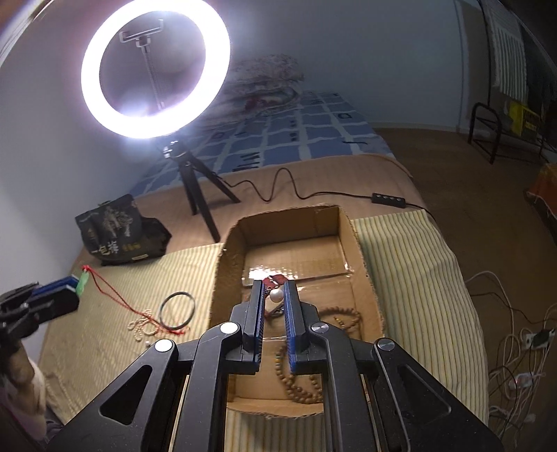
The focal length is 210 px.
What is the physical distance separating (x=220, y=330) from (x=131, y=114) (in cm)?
35.9

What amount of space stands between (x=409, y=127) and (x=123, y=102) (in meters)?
1.796

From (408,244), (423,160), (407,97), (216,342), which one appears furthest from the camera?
(407,97)

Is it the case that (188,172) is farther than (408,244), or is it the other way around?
(188,172)

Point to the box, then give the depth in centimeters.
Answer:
(358, 259), 24.1 centimeters

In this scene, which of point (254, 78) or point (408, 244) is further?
point (254, 78)

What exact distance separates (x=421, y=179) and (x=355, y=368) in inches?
44.34

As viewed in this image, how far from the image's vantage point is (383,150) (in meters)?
0.523

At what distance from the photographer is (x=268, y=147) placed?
0.680 meters

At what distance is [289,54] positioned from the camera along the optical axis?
1057mm

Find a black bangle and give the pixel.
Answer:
(177, 311)

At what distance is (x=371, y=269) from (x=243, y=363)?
258 millimetres

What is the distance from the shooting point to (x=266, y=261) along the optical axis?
0.324 meters

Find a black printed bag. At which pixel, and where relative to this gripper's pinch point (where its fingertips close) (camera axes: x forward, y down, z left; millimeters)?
(118, 233), offset (233, -32, 325)

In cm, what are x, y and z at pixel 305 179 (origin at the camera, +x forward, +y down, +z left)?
(47.1, -11.7, -7.1)

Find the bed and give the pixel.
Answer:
(463, 296)

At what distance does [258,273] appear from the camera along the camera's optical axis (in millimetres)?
311

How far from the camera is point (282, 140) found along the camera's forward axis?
2.283 feet

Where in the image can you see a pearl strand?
[143,327]

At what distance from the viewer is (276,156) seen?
0.611m

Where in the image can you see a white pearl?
[277, 296]

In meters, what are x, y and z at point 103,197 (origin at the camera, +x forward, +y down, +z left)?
(0.622, -0.131, 0.656)

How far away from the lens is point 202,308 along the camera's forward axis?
0.969 feet
